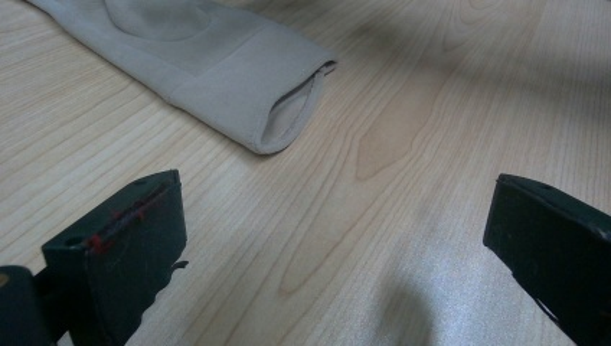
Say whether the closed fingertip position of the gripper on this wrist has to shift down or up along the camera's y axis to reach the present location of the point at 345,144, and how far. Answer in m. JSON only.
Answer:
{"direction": "up", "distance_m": 0.021}

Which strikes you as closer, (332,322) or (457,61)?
(332,322)

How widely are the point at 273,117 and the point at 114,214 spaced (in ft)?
0.337

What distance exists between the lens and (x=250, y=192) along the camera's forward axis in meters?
0.131

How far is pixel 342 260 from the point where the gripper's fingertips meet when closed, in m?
0.025

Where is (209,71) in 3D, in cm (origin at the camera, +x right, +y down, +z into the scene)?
(-5.3, -5.7, 17.4)

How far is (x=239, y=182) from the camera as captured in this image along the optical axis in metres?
0.133

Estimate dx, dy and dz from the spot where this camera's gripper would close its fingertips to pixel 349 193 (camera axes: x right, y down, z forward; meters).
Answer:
(0.009, 0.001, 0.021)

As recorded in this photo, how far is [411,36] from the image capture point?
0.217m

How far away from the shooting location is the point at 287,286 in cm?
10.9

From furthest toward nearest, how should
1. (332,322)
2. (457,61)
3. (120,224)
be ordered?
(457,61), (332,322), (120,224)

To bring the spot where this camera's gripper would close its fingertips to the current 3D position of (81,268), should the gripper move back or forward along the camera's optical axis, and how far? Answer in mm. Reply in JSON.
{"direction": "back", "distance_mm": 60}

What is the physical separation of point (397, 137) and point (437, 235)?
5.4 cm

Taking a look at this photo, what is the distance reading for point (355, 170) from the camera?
0.142m

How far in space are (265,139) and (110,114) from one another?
7.7cm

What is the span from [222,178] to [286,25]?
13.2 centimetres

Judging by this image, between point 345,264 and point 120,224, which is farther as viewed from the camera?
point 345,264

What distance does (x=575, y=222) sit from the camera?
0.062 metres

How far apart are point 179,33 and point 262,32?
5.2cm

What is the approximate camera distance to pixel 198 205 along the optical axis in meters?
0.125

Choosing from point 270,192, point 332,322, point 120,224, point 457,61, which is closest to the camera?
point 120,224

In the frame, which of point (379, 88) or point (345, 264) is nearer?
point (345, 264)

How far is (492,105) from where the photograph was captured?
0.178 meters

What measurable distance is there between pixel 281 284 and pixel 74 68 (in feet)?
0.538

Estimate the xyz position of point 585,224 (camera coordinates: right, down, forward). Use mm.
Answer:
(54, 10, 60)

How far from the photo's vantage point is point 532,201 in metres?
0.072

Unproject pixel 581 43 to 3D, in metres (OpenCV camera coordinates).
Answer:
(0.203, -0.095, 0.228)
